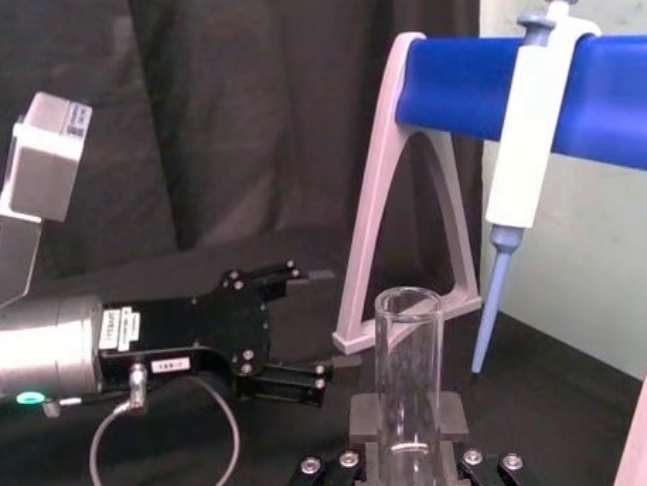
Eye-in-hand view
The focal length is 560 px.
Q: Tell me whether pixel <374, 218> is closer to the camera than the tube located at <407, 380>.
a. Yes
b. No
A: b
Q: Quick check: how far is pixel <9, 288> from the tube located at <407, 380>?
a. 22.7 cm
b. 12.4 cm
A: a
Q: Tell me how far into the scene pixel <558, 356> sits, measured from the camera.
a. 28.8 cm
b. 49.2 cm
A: b
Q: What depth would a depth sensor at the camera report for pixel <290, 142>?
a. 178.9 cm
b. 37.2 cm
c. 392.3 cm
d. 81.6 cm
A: d
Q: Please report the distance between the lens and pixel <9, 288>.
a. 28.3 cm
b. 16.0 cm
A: a
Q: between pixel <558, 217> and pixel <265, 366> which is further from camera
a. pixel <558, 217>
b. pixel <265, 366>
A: a
